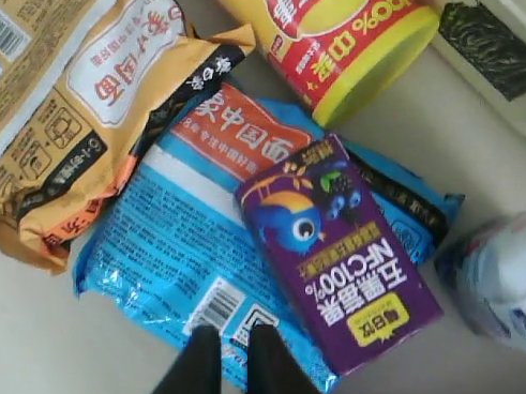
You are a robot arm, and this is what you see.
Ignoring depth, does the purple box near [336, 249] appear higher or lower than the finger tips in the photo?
higher

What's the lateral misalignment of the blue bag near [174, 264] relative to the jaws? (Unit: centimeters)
2.8 cm to the left

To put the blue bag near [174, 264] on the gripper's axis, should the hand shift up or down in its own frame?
down

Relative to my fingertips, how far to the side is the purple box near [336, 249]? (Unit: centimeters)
4.2 cm to the right

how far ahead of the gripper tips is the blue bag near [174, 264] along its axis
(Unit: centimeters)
12.5 cm

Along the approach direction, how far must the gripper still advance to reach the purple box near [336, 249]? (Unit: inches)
3.7 in

